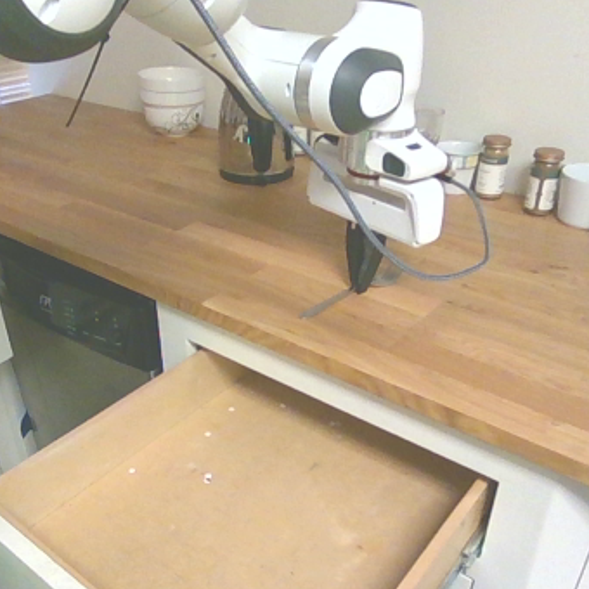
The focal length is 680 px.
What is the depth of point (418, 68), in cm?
73.3
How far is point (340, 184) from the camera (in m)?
0.85
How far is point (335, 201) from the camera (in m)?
0.86
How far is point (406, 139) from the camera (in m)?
0.77
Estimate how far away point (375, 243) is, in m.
0.84
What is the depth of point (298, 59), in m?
0.68
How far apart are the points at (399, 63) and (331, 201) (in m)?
0.21
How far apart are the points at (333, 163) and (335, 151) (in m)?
0.02
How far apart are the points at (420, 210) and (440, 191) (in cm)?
3.7
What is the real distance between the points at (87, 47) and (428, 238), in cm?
49.3
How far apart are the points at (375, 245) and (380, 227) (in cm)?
3.5
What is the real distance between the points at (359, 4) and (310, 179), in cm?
23.1
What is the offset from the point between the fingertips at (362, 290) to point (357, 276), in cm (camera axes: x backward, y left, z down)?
1.5, 0.9, -1.7
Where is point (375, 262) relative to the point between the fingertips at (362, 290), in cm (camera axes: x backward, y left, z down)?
3.4, -1.0, -3.3
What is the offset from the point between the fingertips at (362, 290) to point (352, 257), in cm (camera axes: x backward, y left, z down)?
2.1, 1.7, -4.1
